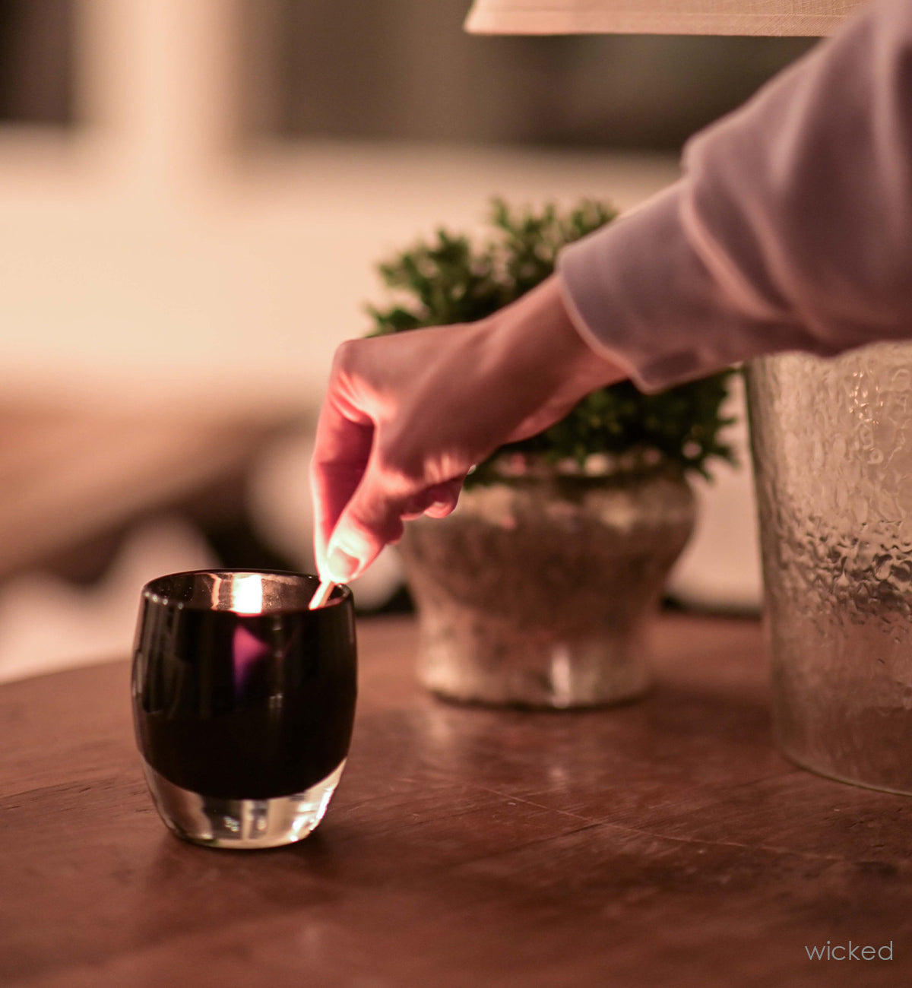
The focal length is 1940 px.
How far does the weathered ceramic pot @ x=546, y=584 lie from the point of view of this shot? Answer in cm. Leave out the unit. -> 82.1
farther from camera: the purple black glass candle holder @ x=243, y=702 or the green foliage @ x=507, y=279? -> green foliage
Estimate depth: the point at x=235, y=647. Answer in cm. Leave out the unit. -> 63.3
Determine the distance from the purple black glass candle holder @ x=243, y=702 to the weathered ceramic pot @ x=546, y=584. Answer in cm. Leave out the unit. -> 21.9
